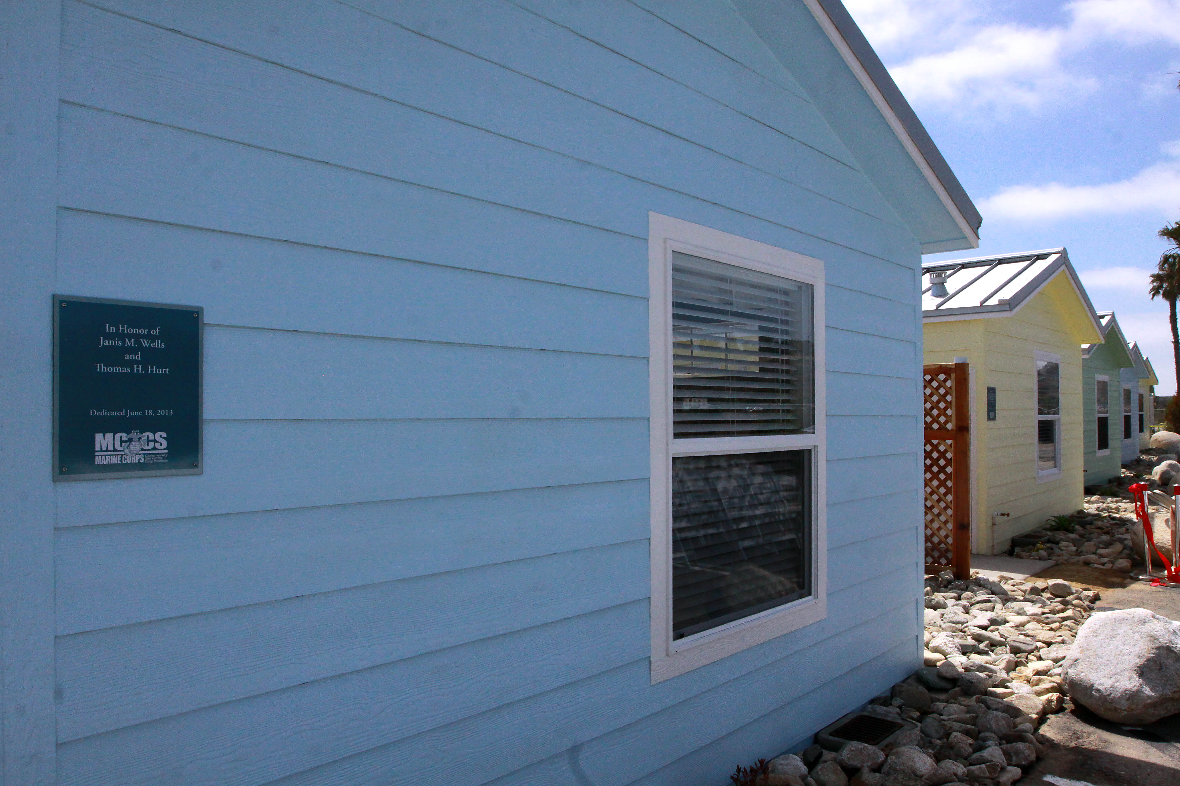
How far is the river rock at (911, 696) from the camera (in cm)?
440.2
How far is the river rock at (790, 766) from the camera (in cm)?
327.7
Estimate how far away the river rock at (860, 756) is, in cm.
345.7
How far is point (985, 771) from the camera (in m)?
3.516
